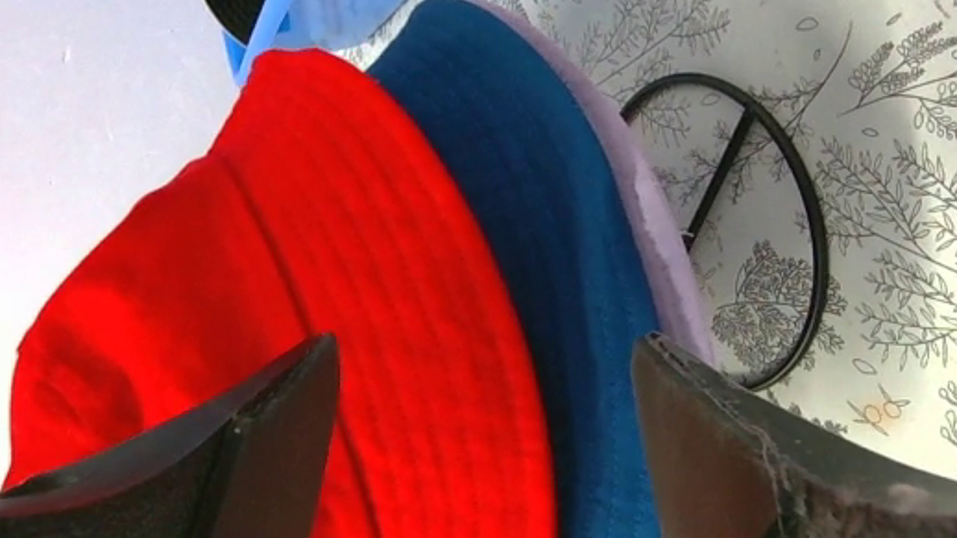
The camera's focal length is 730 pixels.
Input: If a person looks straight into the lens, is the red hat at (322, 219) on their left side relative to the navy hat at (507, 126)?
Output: no
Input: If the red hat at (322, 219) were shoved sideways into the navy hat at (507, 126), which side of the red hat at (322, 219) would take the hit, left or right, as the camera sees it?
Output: right
